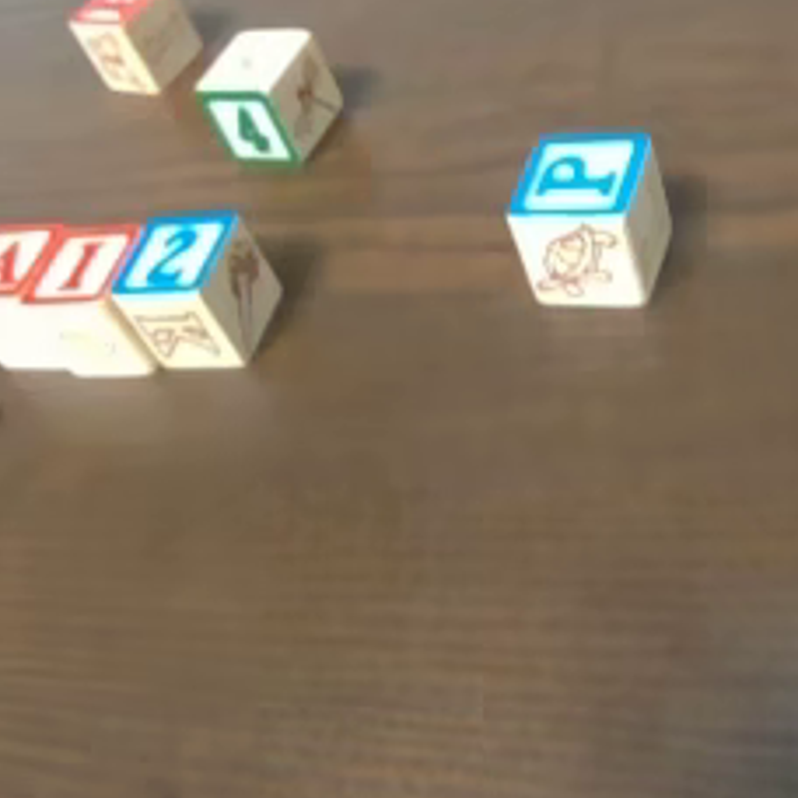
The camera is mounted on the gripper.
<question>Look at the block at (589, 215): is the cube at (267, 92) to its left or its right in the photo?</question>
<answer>left</answer>
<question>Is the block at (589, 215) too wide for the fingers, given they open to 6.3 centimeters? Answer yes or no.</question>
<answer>No</answer>
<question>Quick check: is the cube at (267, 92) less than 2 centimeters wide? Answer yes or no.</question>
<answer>No</answer>
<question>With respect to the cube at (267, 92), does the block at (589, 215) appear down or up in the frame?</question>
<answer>down</answer>
